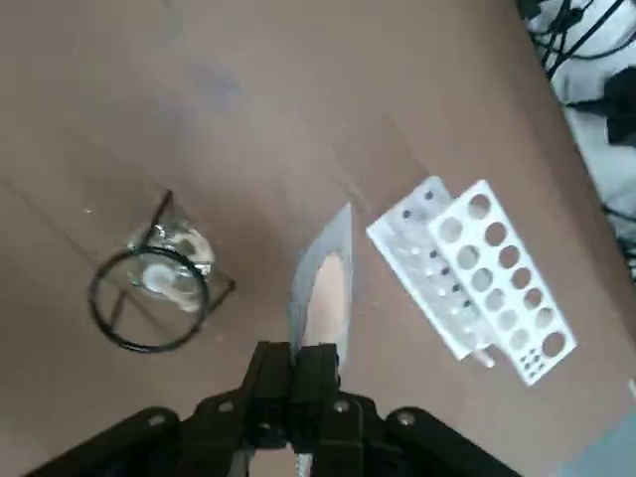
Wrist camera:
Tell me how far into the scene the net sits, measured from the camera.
no net in view

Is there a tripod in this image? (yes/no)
yes

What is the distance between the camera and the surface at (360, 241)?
42.9 cm

